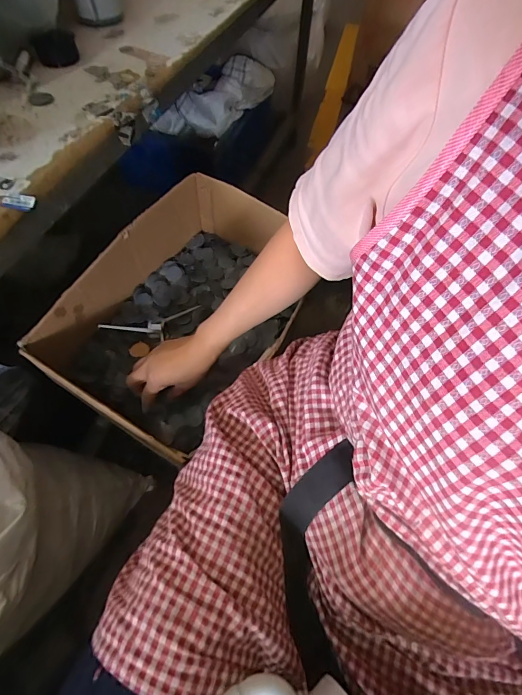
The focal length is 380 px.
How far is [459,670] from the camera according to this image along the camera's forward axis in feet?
1.068

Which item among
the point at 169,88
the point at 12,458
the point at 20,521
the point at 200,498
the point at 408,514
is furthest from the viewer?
the point at 169,88

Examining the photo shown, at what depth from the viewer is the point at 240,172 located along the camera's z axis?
4.619 ft

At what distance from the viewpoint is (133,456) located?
0.807m

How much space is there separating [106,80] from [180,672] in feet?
2.435

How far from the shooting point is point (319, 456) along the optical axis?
0.344 metres

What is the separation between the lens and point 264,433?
389 millimetres

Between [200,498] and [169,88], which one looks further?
[169,88]

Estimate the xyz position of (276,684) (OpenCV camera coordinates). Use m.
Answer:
(0.011, 0.212, 0.255)

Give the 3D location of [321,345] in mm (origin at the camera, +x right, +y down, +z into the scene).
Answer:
(69, -3, 423)

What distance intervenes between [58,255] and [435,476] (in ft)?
3.672

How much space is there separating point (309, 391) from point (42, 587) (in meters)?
0.494

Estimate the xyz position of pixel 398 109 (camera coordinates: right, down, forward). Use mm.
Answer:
(74, -128, 190)

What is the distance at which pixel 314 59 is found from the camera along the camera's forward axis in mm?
1463

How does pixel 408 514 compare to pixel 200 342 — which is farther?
pixel 200 342

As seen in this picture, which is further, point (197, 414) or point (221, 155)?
point (221, 155)

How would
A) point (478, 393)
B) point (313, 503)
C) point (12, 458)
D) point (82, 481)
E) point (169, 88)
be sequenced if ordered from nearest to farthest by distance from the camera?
point (478, 393)
point (313, 503)
point (12, 458)
point (169, 88)
point (82, 481)

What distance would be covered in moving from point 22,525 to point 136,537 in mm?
332

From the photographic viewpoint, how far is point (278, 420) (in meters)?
0.402

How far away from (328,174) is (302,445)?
0.780 ft

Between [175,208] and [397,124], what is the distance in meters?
0.577

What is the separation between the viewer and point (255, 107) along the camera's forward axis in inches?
50.46

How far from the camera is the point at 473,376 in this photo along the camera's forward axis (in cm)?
17.2
